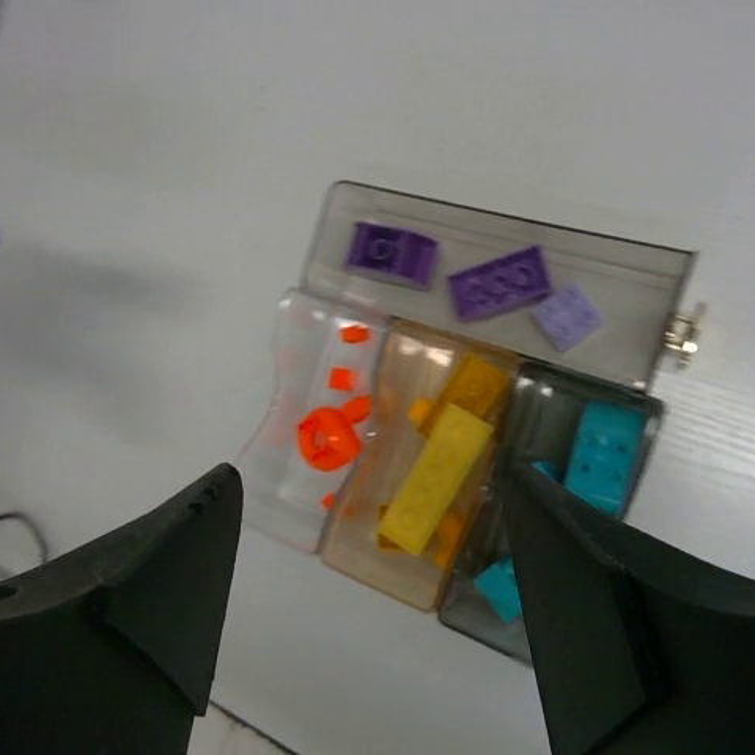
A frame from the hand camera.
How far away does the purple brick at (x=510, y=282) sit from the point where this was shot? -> 399 mm, roughly.
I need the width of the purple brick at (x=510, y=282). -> About 36 mm.
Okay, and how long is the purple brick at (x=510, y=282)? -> It comes to about 63 mm.
